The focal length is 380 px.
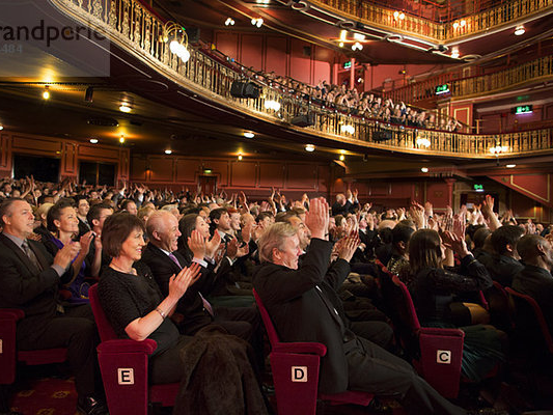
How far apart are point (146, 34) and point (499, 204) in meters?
13.4

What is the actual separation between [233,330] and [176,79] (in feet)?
15.9

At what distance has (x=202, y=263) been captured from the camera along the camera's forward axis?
7.91 feet

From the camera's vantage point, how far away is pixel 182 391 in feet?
5.25

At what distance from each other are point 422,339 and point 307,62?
13.8 m

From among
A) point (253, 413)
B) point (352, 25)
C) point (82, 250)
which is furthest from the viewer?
point (352, 25)

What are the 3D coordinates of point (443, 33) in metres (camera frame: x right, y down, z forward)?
(5.97, -6.22, 13.90)

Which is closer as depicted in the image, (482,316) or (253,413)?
(253,413)

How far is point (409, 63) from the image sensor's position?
50.5ft

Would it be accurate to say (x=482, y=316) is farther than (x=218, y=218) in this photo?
No

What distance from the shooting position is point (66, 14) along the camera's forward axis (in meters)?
3.88

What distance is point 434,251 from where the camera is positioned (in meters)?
2.43

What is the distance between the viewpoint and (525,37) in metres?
13.3

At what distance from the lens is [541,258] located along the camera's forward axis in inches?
95.3

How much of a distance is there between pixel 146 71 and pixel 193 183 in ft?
32.6

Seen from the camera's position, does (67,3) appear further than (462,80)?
No

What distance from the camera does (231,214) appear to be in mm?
4591

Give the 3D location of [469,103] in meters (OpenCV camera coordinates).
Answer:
(7.17, -3.88, 14.48)

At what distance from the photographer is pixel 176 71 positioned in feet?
20.2

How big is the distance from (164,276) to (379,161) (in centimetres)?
1334

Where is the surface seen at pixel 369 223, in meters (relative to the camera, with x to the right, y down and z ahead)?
(1.47, 0.25, 6.11)

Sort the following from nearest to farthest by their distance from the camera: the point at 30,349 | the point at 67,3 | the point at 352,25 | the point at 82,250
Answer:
the point at 30,349 < the point at 82,250 < the point at 67,3 < the point at 352,25

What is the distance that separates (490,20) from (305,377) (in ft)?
49.0
